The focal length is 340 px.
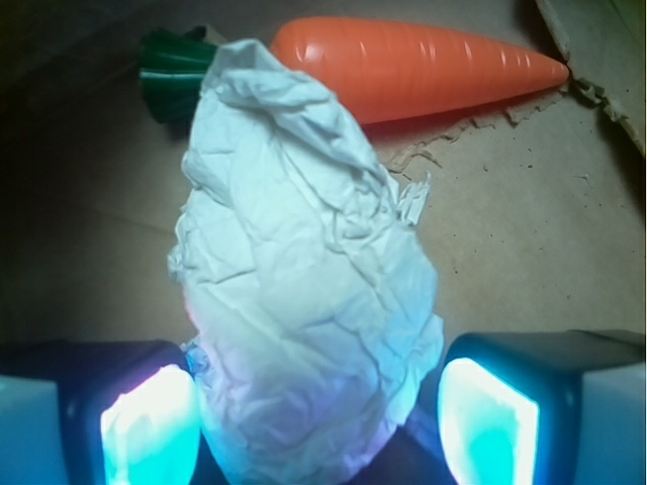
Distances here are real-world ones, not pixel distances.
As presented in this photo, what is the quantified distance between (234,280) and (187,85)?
49 millimetres

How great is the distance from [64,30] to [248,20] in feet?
0.192

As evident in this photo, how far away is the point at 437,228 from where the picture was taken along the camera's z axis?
0.094m

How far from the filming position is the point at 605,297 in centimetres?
9.0

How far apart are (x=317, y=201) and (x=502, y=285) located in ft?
0.199

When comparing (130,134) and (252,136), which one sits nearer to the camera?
(252,136)

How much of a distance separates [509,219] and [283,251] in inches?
2.78

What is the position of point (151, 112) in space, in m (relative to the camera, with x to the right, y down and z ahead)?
(-0.040, -0.035, 0.083)

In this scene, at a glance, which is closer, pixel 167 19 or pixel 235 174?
pixel 235 174

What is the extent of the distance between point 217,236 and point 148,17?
8.5cm

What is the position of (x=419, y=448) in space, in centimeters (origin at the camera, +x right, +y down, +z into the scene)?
(3.0, 5.3, 8.5)

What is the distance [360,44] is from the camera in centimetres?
8.0

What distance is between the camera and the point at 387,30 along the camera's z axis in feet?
0.270

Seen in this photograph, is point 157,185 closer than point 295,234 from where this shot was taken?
No

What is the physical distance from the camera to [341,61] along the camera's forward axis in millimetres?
80

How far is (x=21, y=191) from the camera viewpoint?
3.69 inches

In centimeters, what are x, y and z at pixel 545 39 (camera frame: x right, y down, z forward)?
(8.2, -7.2, 10.5)

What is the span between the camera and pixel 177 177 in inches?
3.70

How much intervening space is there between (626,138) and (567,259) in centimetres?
5.0

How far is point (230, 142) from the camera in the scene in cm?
7.1

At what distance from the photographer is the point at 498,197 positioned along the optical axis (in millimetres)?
97
